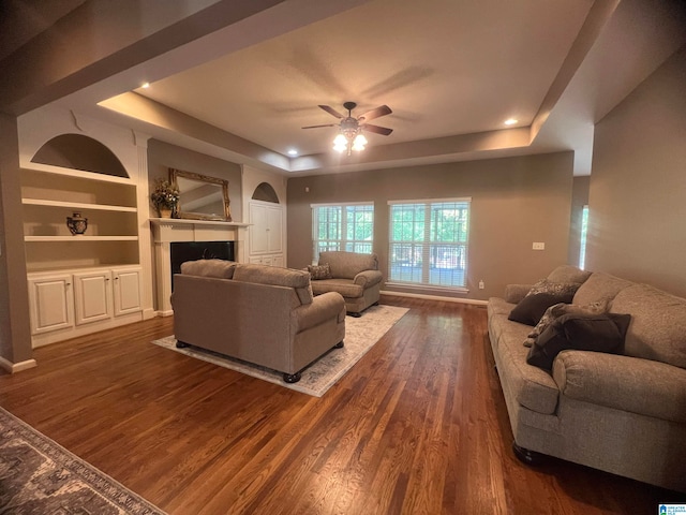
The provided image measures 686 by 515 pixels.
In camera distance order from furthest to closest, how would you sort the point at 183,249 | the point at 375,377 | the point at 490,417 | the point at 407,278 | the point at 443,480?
the point at 407,278
the point at 183,249
the point at 375,377
the point at 490,417
the point at 443,480

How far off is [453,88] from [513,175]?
2506 mm

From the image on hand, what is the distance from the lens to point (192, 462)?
160cm

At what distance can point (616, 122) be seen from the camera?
2.88 meters

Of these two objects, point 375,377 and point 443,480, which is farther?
point 375,377

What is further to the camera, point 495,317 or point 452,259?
point 452,259

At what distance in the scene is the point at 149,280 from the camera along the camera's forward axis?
4176mm

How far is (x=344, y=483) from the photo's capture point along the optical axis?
4.87 feet

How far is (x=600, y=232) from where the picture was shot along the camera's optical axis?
126 inches

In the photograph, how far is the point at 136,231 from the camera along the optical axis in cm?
404

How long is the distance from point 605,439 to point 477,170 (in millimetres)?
4641

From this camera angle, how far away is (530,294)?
279cm

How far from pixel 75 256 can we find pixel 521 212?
680 cm

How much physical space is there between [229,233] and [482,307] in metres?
4.93

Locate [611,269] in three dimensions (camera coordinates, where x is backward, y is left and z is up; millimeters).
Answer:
(-2945, -2790, -128)

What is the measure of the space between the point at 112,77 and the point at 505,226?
5659 mm

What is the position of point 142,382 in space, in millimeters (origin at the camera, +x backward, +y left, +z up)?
(-2443, 1733, -1077)

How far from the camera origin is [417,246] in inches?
227

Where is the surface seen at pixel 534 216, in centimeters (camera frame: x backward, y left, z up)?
(-486, -328, 71)

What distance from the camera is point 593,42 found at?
6.49 ft

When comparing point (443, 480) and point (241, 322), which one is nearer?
point (443, 480)

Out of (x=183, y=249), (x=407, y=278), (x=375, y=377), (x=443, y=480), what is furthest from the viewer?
(x=407, y=278)

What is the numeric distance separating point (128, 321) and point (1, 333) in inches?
50.5
